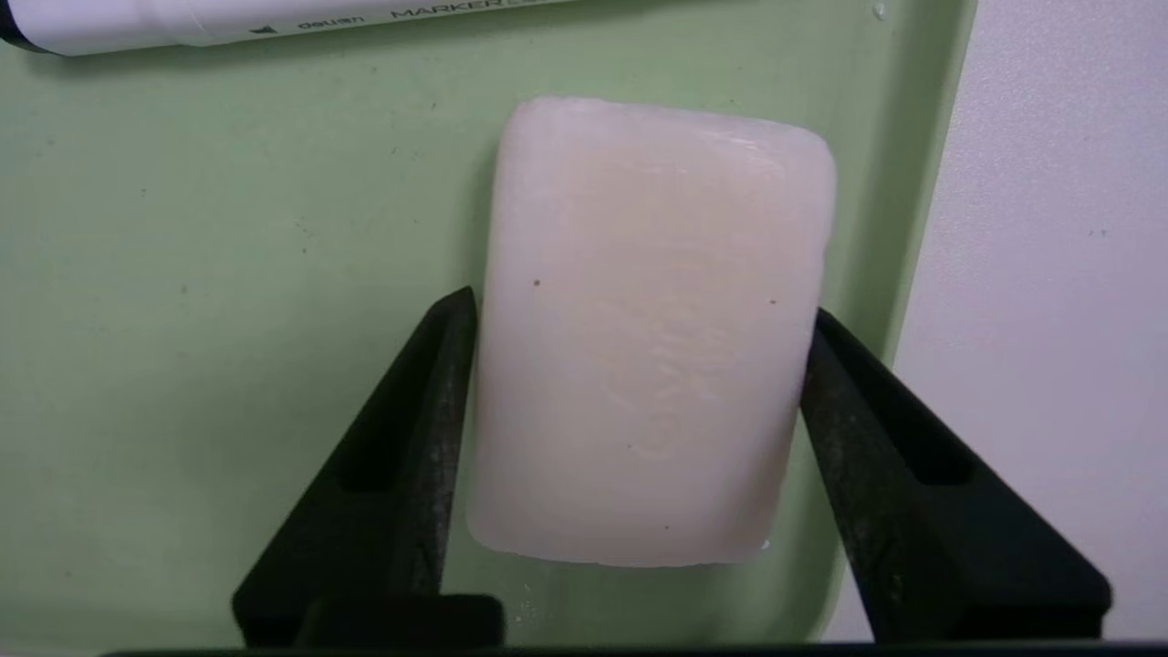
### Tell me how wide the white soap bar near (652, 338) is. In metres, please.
0.059 metres

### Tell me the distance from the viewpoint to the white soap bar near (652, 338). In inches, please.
4.1 inches

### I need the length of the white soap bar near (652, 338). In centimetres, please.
8.4 centimetres

